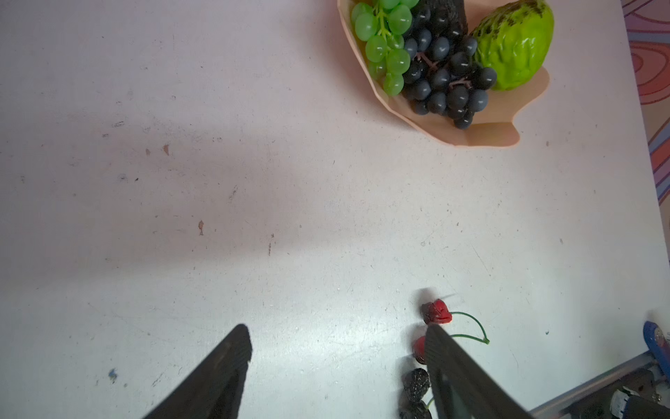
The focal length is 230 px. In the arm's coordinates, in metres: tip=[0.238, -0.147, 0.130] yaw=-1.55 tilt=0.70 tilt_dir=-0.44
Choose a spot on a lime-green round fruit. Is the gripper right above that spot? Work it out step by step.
Lime-green round fruit: at (513, 35)
Where the gripper would land: (285, 288)
Error right in the picture ≈ 0.182 m
Error up in the picture ≈ 0.209 m
Picture right, in the arm's axes = (cos(yaw), sin(yaw)) = (cos(-1.55), sin(-1.55)) = (0.021, -1.000)
Picture up, in the arm's axes = (-sin(yaw), cos(yaw)) = (1.000, 0.021)
Move = error right · picture right + error up · picture up = 0.182 · (0.021, -1.000) + 0.209 · (1.000, 0.021) = (0.213, -0.178) m
New position = tip + move = (0.238, -0.147) + (0.213, -0.178) = (0.451, -0.325) m
Distance to move = √(0.213² + (-0.178)²) = 0.278 m
Lined up (within 0.02 m)? 0.278 ≥ 0.02, so no
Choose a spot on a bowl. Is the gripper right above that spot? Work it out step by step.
Bowl: at (492, 131)
Where the gripper would land: (285, 288)
Error right in the picture ≈ 0.196 m
Error up in the picture ≈ 0.142 m
Picture right, in the arm's axes = (cos(yaw), sin(yaw)) = (cos(-1.55), sin(-1.55)) = (0.021, -1.000)
Picture up, in the arm's axes = (-sin(yaw), cos(yaw)) = (1.000, 0.021)
Move = error right · picture right + error up · picture up = 0.196 · (0.021, -1.000) + 0.142 · (1.000, 0.021) = (0.146, -0.193) m
New position = tip + move = (0.238, -0.147) + (0.146, -0.193) = (0.384, -0.340) m
Distance to move = √(0.146² + (-0.193)²) = 0.242 m
Lined up (within 0.02 m)? 0.242 ≥ 0.02, so no
